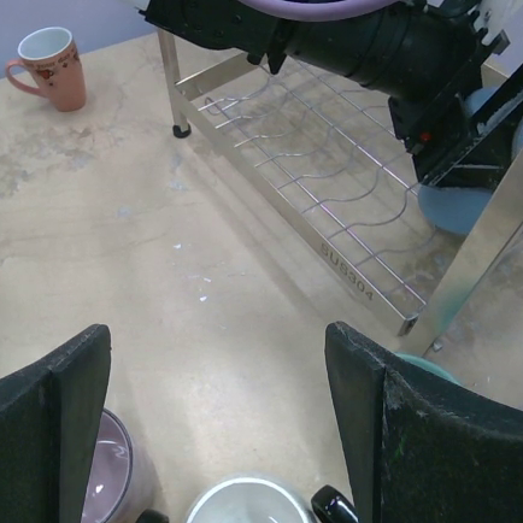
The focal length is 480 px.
Input: Reading the camera's view from left to right, is the gripper reached after the black handle located at x=334, y=510?
Output: no
Input: If a sheet slid horizontally across the camera's lens and covered the black handle located at x=334, y=510 before the white cup located at x=248, y=521, which side did it come in from, left or right?
Output: right
